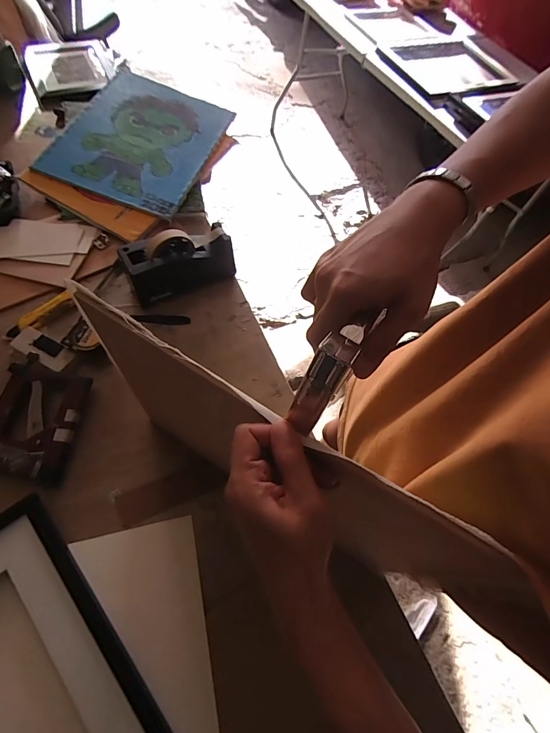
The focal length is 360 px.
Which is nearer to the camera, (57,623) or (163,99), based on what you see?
(57,623)

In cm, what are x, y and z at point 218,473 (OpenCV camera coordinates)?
(-8.9, 16.8, 55.6)

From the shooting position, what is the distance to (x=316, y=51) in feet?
6.86

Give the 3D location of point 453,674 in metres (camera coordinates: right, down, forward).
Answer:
(0.535, 0.925, 1.066)

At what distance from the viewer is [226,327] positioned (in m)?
0.68

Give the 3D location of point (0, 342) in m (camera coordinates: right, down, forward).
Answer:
(-0.472, -0.041, 0.610)

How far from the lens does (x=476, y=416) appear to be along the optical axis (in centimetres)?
30.2

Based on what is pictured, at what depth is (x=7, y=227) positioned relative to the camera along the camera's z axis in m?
0.71

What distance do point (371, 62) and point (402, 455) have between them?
5.495 feet

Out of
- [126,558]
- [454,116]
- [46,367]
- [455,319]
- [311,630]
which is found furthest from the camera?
[454,116]

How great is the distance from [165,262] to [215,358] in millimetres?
187

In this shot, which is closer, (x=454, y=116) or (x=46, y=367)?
(x=46, y=367)

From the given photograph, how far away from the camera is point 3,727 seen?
0.39m

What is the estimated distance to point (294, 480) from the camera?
0.808 ft

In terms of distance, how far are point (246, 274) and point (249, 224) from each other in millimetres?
341

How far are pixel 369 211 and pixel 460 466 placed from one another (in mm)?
2089

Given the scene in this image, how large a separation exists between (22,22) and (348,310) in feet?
7.82

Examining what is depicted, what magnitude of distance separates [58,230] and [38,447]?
0.45 m

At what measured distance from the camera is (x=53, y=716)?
0.40m

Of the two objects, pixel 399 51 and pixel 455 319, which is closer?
pixel 455 319

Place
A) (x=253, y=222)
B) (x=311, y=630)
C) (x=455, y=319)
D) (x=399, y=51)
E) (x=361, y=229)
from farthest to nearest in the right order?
(x=253, y=222) > (x=399, y=51) > (x=455, y=319) > (x=361, y=229) > (x=311, y=630)

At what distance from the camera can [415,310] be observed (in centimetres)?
25.0

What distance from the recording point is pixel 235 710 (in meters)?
0.43
